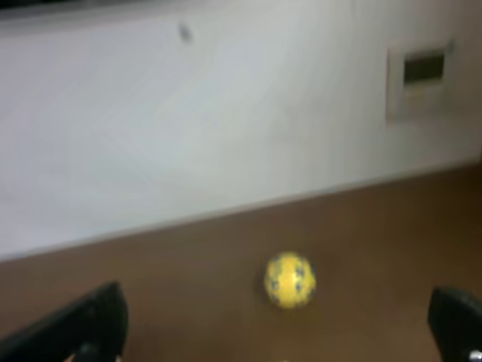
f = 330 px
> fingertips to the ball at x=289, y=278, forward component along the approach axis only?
239 mm.
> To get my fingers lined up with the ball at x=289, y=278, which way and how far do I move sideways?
9 mm right.
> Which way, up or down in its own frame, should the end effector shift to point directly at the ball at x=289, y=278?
Down.
